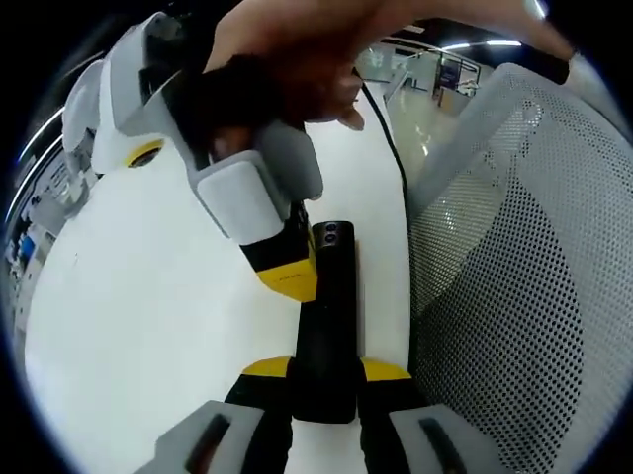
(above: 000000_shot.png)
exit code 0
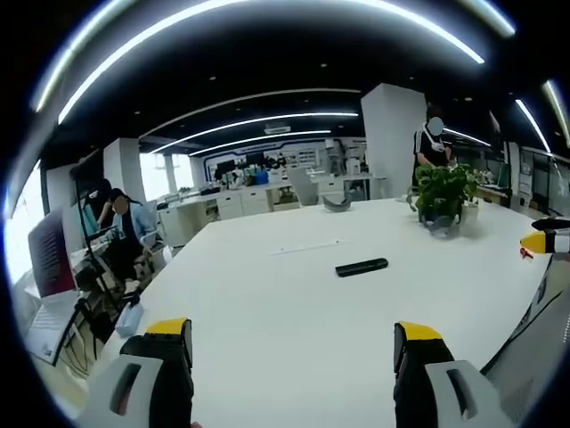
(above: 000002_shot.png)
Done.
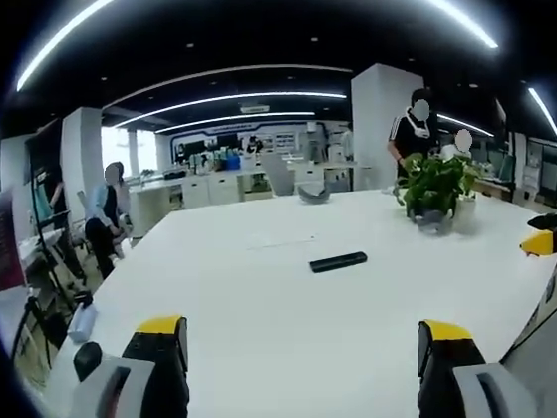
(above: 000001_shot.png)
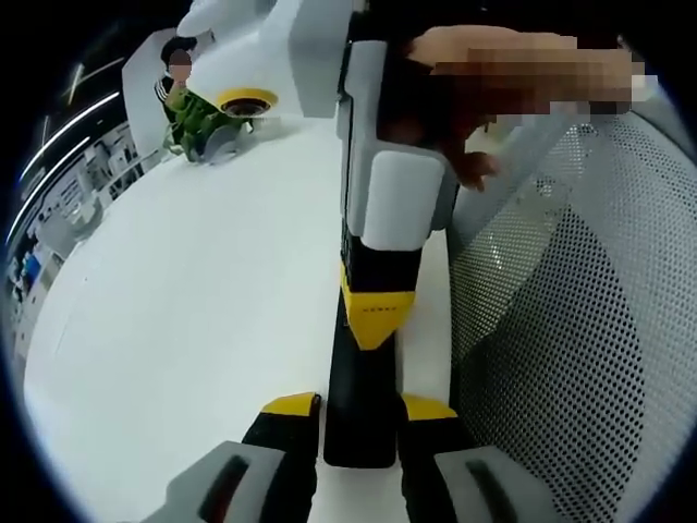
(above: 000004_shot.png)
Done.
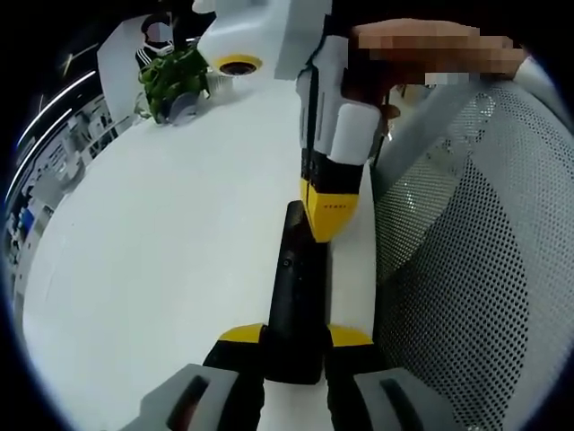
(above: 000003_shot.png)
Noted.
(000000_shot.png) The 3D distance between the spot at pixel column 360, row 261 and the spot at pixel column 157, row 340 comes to nineteen centimetres.
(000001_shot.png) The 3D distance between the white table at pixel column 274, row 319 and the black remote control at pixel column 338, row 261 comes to twenty-three centimetres.
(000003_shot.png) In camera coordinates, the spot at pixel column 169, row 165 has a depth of twenty-seven centimetres.
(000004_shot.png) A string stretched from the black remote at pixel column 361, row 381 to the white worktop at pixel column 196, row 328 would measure fourteen centimetres.
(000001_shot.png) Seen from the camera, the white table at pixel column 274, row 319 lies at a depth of thirty-four centimetres.
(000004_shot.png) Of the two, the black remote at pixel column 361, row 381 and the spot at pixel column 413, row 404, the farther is the black remote at pixel column 361, row 381.
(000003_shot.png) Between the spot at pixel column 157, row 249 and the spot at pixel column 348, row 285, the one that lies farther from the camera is the spot at pixel column 157, row 249.
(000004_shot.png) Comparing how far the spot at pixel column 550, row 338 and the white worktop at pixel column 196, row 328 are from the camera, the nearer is the spot at pixel column 550, row 338.
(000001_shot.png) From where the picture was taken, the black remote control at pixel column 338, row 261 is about fifty centimetres away.
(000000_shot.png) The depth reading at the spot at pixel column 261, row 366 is nine centimetres.
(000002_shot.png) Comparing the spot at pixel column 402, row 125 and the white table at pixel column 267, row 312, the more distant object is the spot at pixel column 402, row 125.
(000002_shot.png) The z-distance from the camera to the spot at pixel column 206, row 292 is forty-six centimetres.
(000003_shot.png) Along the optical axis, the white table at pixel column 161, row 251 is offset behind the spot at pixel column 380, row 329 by four centimetres.
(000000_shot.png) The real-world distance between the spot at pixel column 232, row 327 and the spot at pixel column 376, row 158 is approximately twenty-eight centimetres.
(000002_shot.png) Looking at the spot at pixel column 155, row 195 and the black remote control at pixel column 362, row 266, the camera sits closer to the black remote control at pixel column 362, row 266.
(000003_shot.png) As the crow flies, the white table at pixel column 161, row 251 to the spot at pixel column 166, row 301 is six centimetres.
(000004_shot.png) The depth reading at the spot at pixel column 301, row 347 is fifteen centimetres.
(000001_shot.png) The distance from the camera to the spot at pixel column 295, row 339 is twenty-nine centimetres.
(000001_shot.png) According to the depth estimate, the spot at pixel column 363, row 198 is one hundred eleven centimetres from the camera.
